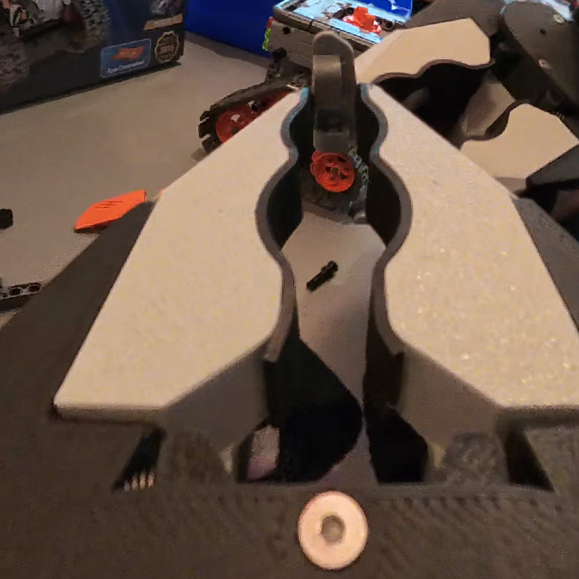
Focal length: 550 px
Is pixel (99,345) located more distant from the camera compared to pixel (375,123)?

Nope.

distance from camera to pixel (289,9), in cm? Number only.

34.4

Estimate the camera's range to pixel (253,535). I need it in cm. Number only.

5.7

What's the distance from my viewpoint to pixel (325,279), in cm? Number only.

33.2

From the camera, how far is pixel (345,234), in cm? Number only.

37.0

What's the distance from my viewpoint to pixel (126,123), in cm? Number only.

40.8

Compute the norm of the vector from pixel (126,123) to pixel (325,279). I need it in cm. Number only.

20.3

